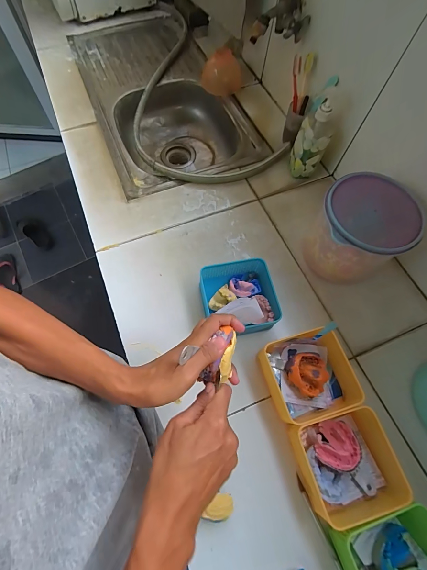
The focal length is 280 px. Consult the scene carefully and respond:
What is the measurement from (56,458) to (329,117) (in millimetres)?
719

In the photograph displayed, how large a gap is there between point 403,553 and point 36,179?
202.3cm

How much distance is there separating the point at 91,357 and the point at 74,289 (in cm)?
129.7

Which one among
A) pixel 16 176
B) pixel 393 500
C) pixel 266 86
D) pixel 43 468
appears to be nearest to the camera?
pixel 43 468

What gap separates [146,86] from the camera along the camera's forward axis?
809 mm

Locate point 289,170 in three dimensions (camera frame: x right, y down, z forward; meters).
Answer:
(0.190, -0.289, 0.716)

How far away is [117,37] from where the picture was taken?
902 millimetres

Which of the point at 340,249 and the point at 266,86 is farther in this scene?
the point at 266,86

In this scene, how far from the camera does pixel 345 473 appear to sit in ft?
1.516

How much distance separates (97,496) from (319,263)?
504mm

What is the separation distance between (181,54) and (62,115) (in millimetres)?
432

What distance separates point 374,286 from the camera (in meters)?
0.614

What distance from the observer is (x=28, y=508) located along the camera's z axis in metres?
0.202

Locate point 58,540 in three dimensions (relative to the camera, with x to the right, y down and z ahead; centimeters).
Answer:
(-12.1, 19.8, 22.1)

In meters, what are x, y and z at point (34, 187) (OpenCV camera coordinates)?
(-1.067, -0.583, 1.620)

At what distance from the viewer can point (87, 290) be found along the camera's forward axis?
146.5 centimetres

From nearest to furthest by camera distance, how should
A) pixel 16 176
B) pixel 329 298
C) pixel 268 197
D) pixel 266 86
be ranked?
pixel 329 298 → pixel 268 197 → pixel 266 86 → pixel 16 176

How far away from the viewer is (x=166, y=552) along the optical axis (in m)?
0.237

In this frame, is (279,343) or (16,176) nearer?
(279,343)

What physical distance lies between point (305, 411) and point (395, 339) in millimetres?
240

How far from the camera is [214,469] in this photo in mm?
276

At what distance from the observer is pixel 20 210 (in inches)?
64.20

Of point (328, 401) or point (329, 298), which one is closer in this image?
point (328, 401)
